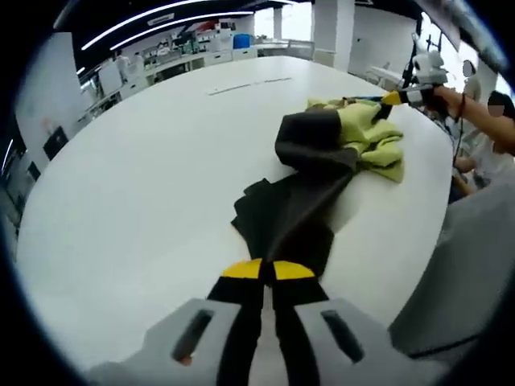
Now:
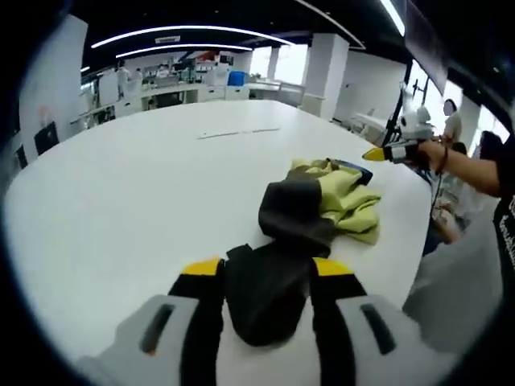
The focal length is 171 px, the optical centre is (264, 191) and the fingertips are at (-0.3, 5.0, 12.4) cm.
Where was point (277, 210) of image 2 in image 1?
[295, 140]
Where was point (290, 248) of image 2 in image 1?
[312, 175]
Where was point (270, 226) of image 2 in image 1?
[289, 154]
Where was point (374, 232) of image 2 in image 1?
[399, 167]
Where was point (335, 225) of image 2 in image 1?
[358, 156]
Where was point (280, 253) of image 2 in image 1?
[301, 181]
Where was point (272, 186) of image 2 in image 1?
[287, 119]
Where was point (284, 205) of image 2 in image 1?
[302, 135]
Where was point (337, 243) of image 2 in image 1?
[361, 178]
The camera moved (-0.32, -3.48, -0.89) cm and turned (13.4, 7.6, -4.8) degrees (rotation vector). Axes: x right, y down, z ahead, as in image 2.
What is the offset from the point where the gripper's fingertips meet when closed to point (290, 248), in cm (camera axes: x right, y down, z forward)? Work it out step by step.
Match in image 1: (312, 175)
Lens distortion: too large to triangulate
Estimated depth: about 18.8 cm
Right of the camera: about 3.0 cm
Down from the camera: about 6.7 cm
From the fingertips = (right, down, depth) - fingertips = (3.0, 6.7, 18.8) - (-0.3, 5.0, 12.4) = (3.3, 1.7, 6.4) cm
Between the fingers? no
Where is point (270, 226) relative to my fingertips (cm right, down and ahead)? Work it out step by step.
Match in image 1: (289, 154)
Lens distortion: small
With the camera's turn undone = (289, 154) rotated by (-13.4, -7.6, 4.8) degrees = (267, 196)
Disparity in y = 196 - 226 = -30 px
Pixels from centre = 196 - 191 = 5 px
Depth = (focal length * move down - pixels from centre * move ahead) / disparity = (171 * (-3.48) - 5 * (-0.89)) / (-30) = (-595.08 - (-4.45)) / (-30) = -590.63 / (-30) = 19.7 cm
Right of the camera = (x - centre x) * depth / focal length = (270 - 264) * 19.7 / 171 = 0.7 cm
Down from the camera = (y - centre y) * depth / focal length = (226 - 191) * 19.7 / 171 = 4.0 cm
From the fingertips = (right, down, depth) - fingertips = (0.7, 4.0, 19.7) - (-0.3, 5.0, 12.4) = (1.0, -1.0, 7.3) cm
Between the fingers? no
